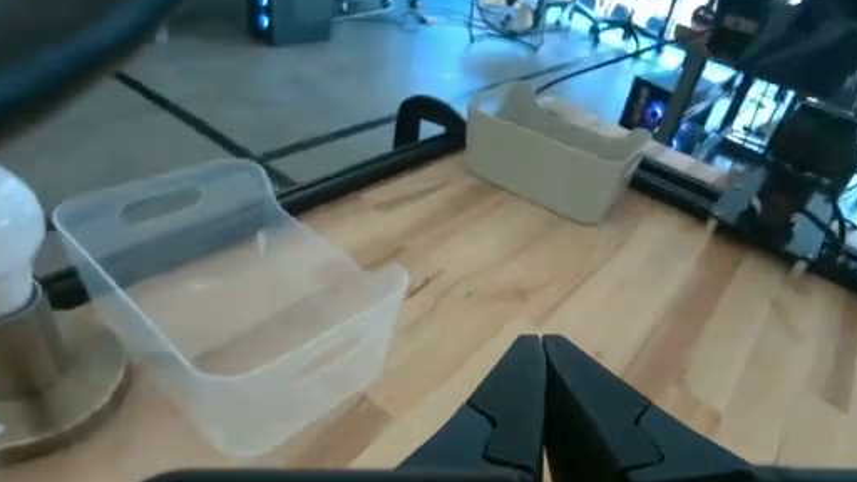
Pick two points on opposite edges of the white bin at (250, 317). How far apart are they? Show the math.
Physical size ≈ 21.0 cm
Edges: (141, 181), (346, 397)
Apparent size = √((346 - 141)² + (397 - 181)²) = 298 px
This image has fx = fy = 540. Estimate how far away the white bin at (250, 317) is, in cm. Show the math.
Distance = focal length × physical size / apparent size = 540 × 21.0 / 298 = 38.1 cm
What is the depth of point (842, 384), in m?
0.480
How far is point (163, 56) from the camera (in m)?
2.713
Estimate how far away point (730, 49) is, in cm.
44.4
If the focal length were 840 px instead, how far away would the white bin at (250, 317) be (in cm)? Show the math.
Distance = focal length × physical size / apparent size = 840 × 21.0 / 298 = 59.2 cm
